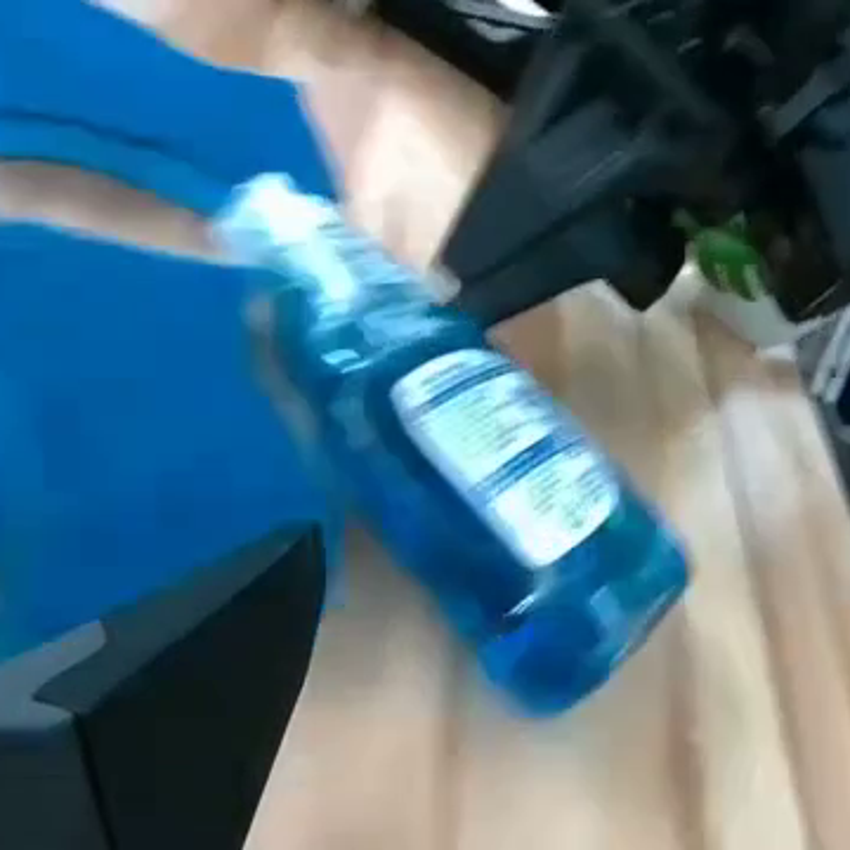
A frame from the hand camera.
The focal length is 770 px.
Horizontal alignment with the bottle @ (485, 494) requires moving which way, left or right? Left.
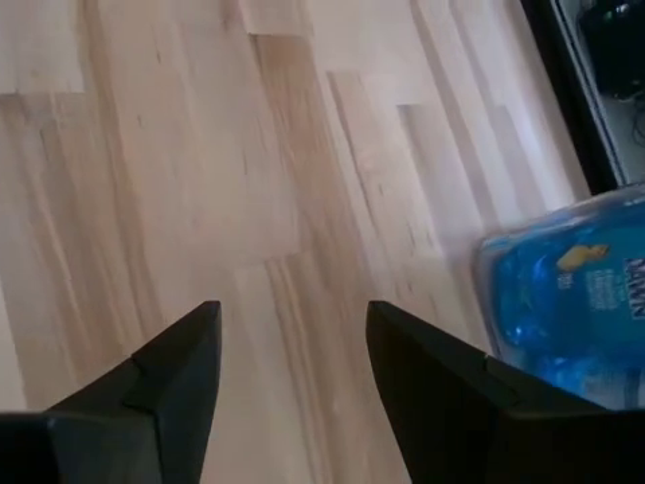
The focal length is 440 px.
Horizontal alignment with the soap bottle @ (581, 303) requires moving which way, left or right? Right.
